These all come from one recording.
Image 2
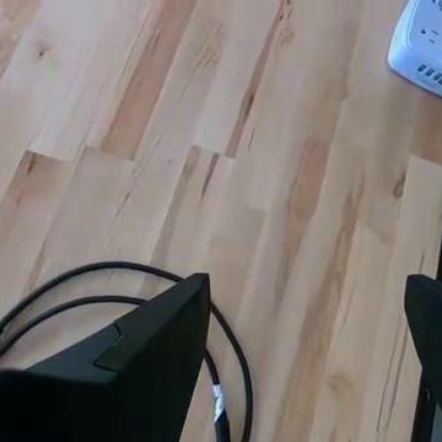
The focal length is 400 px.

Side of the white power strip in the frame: right.
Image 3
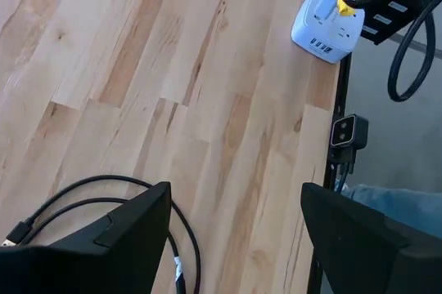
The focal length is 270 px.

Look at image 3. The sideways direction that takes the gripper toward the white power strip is right.
